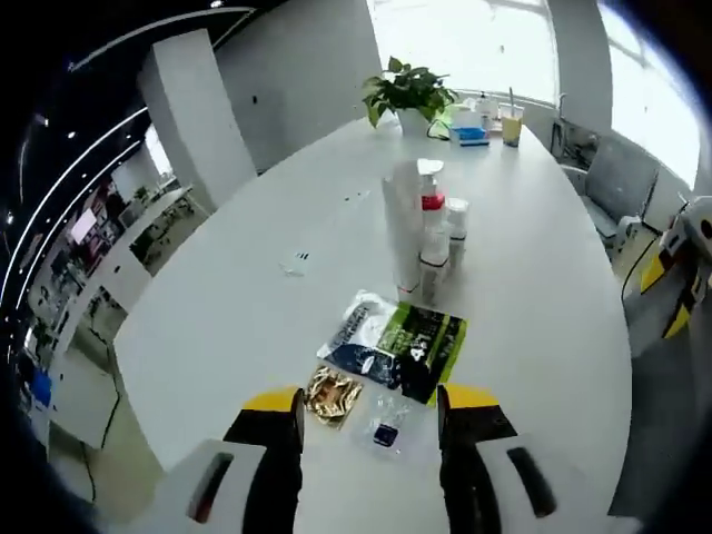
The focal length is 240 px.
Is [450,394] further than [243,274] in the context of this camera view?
No

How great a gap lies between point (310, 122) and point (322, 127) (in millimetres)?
157

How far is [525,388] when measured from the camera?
20.0 centimetres

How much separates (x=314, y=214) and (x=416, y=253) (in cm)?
35.5

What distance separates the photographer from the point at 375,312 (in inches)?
12.20

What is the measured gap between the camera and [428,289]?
27.3cm

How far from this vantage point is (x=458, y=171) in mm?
562

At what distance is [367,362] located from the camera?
0.262 meters

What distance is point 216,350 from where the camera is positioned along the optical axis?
1.020 ft

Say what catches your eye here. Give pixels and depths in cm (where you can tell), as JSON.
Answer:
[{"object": "red-capped bottle", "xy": [432, 226], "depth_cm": 24.1}, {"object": "cup", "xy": [511, 121], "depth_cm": 59.8}, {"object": "white table", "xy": [223, 323], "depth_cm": 34.8}, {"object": "small gold foil sachet", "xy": [330, 394], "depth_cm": 24.4}, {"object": "clear packet", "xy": [391, 428]}, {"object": "shorter bottle", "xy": [454, 227], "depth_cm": 25.4}]

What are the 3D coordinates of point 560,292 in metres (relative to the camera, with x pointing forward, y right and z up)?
(0.267, 0.292, -0.015)

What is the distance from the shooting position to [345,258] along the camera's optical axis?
1.300ft

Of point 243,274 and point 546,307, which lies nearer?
point 546,307

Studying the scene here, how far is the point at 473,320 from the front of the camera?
27.4cm

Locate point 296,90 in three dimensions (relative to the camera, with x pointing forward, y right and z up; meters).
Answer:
(1.917, -0.798, 2.164)

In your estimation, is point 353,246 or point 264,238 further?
point 264,238

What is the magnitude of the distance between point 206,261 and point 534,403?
698mm

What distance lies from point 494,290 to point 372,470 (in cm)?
27.3
